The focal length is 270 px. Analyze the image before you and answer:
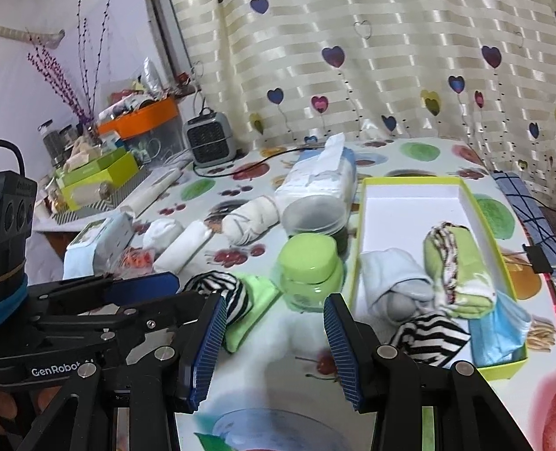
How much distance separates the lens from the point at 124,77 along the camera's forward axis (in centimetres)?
81.8

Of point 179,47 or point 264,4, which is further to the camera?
point 179,47

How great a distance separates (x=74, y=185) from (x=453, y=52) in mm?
1140

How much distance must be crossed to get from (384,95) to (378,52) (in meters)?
0.122

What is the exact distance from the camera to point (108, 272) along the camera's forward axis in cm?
36.5

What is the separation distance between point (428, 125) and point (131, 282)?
0.765 m

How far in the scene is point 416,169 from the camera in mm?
431

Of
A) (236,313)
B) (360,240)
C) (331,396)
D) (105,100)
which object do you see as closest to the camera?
(331,396)

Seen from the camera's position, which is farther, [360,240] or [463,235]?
[360,240]

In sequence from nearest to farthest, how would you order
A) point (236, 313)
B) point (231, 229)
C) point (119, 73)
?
point (236, 313) → point (231, 229) → point (119, 73)

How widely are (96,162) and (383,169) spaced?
2.444 feet

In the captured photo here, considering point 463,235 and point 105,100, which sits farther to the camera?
point 105,100

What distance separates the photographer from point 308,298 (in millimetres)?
231

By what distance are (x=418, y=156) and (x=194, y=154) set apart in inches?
20.76

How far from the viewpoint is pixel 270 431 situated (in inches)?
6.27

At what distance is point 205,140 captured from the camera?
63.8cm

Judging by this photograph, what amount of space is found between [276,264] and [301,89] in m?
0.546

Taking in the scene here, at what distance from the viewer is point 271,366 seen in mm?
210

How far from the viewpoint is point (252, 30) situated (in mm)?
586

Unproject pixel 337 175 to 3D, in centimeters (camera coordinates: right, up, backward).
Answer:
(7.3, 6.1, -32.3)

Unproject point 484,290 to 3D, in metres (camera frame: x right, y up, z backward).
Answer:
(0.159, -0.048, -0.159)

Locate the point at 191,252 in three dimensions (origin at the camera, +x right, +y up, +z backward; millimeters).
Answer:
(-119, -37, -362)

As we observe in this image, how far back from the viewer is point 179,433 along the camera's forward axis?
164 mm
